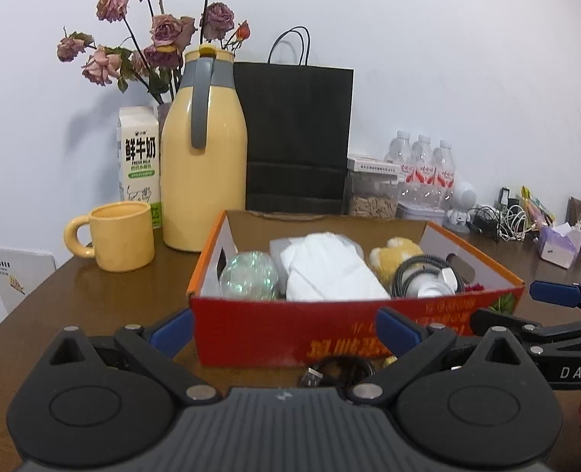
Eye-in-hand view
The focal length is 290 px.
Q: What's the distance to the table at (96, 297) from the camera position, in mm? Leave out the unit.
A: 275
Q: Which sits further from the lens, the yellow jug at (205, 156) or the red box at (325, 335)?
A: yellow jug
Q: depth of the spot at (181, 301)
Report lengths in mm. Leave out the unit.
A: 295
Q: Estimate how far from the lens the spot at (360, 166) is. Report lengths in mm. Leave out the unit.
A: 496
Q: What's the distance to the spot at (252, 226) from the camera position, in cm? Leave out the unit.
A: 40.3
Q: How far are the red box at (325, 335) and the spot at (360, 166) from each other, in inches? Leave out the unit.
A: 14.5
